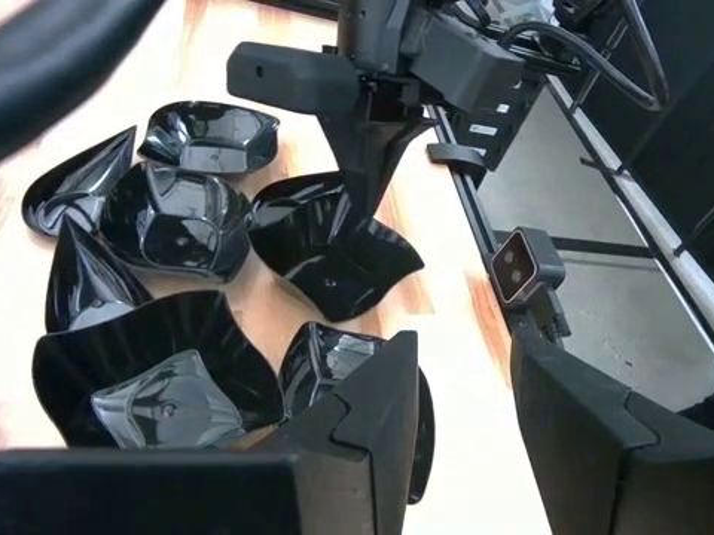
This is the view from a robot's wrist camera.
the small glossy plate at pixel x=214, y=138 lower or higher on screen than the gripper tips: higher
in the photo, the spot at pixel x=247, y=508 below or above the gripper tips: below
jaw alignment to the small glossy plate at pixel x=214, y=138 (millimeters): 167 to the left, 27 up
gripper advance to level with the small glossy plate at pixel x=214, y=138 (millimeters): 272
